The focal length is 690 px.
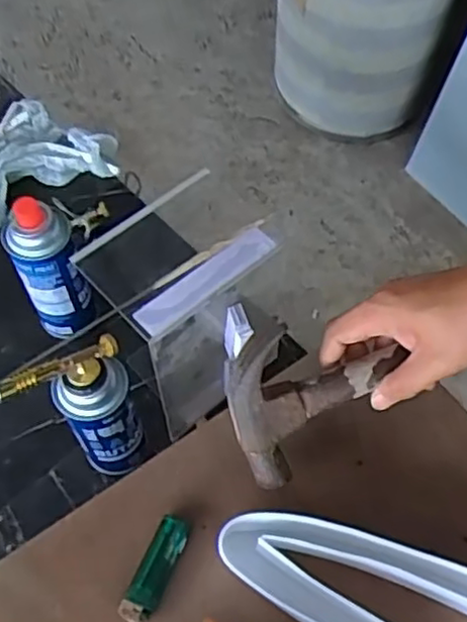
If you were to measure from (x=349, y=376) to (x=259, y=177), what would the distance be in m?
1.234

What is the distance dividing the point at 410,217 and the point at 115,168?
35.10 inches

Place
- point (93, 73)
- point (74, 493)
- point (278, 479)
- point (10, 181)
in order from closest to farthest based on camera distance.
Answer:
point (278, 479) < point (74, 493) < point (10, 181) < point (93, 73)

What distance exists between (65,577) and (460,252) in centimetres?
129.8

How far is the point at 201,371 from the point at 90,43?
1482mm

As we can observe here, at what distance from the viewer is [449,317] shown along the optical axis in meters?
0.457

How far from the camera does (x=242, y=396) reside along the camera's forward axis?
0.478 metres

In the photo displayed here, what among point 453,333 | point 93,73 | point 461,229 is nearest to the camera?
point 453,333

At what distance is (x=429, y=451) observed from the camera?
0.550 m

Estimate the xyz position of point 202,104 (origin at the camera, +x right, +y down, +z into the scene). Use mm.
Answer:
(-77, -524, 1830)

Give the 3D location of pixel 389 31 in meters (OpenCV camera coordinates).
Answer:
(0.324, -0.572, 1.478)

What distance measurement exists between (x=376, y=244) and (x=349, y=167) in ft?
0.787

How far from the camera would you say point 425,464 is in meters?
0.547

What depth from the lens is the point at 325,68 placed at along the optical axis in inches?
61.41

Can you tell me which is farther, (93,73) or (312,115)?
(93,73)

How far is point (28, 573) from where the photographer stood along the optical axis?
49.9 centimetres

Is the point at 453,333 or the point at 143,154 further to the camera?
the point at 143,154

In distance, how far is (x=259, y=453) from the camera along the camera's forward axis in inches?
19.57

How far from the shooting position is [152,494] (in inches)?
20.62

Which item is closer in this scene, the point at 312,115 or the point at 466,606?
the point at 466,606

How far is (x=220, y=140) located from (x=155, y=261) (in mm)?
936

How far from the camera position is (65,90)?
1815 mm

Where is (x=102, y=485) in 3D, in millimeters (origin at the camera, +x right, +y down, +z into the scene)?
(-141, 189, 730)
